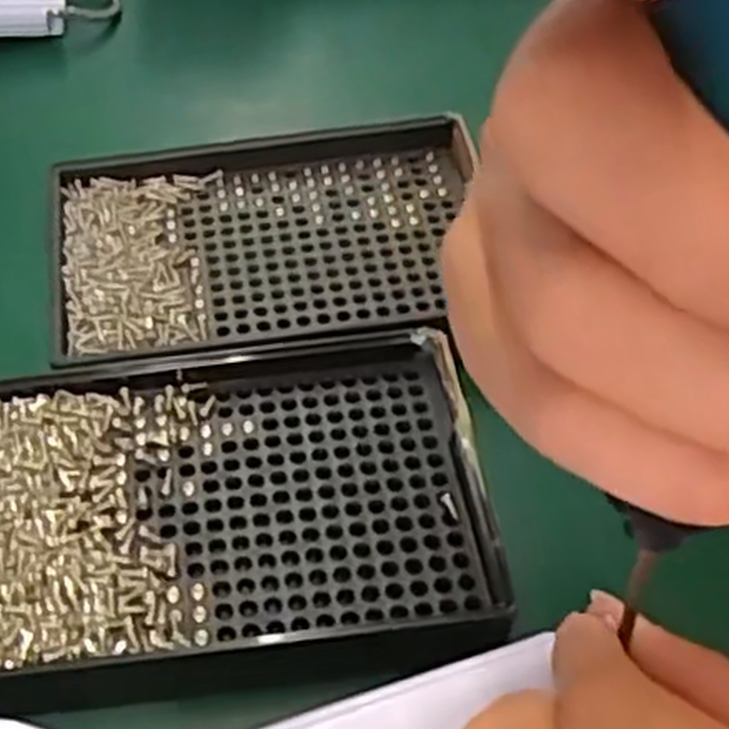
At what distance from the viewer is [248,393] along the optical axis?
0.965ft

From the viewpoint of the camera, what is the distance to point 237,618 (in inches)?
9.85

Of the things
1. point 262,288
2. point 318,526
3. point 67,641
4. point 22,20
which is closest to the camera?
point 67,641

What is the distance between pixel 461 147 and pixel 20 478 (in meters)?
0.189

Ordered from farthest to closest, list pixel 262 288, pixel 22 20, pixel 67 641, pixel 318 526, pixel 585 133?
pixel 22 20 → pixel 262 288 → pixel 318 526 → pixel 67 641 → pixel 585 133

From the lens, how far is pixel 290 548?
0.262 meters

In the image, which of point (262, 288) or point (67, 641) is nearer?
point (67, 641)

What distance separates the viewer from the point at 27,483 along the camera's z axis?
266mm

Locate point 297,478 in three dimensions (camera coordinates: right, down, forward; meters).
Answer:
(-0.018, 0.031, 0.276)

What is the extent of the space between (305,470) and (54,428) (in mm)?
71

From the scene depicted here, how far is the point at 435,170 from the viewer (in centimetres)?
35.7

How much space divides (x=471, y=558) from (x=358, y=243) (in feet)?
0.383

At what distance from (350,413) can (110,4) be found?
25.1 centimetres

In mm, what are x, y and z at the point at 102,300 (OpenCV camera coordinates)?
(-79, -19, 303)

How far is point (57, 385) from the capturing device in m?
0.284

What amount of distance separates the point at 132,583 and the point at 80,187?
0.494ft

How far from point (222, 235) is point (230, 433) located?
0.264 feet

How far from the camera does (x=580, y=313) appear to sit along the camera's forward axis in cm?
13.7

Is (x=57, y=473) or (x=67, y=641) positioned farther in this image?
(x=57, y=473)

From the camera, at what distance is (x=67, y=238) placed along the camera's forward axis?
319 millimetres

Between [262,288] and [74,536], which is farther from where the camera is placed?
[262,288]

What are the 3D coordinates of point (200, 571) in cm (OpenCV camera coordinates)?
(-4.2, 5.3, 25.7)

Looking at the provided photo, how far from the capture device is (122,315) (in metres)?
0.302
